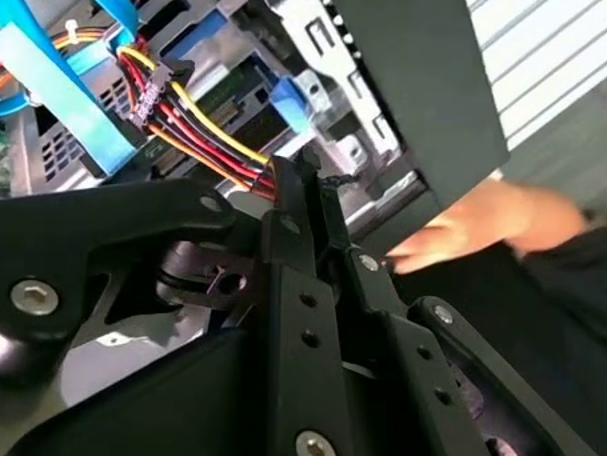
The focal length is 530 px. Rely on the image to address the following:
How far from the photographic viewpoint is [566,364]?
60.6 centimetres

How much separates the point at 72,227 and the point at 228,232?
0.115 ft

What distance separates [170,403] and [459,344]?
0.067 m

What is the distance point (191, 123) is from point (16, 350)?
0.098m

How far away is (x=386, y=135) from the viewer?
0.623 feet

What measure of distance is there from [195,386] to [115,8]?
15.1 centimetres

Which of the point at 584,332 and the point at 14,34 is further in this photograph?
the point at 584,332

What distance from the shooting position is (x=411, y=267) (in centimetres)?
49.4

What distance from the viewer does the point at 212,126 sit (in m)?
0.149

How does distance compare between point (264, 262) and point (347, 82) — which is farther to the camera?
point (347, 82)

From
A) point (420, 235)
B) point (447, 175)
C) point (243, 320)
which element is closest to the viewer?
point (243, 320)

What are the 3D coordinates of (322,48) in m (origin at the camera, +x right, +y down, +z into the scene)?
(0.005, -0.052, 0.155)

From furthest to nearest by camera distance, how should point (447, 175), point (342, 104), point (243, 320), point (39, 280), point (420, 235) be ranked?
point (420, 235)
point (447, 175)
point (342, 104)
point (243, 320)
point (39, 280)

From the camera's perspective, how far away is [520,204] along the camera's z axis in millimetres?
541

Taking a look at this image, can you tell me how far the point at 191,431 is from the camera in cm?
6.5

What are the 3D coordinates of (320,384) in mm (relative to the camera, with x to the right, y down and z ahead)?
(2, 22, 75)

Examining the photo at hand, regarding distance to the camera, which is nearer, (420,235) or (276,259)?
(276,259)

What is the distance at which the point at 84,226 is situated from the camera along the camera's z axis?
0.084m

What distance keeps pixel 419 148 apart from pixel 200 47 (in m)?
0.086

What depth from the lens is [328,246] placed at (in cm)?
12.9

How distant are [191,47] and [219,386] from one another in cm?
14.5

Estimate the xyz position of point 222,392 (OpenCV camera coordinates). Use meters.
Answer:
(-0.012, 0.023, 0.074)

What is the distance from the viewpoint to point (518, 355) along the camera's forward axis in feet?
2.083
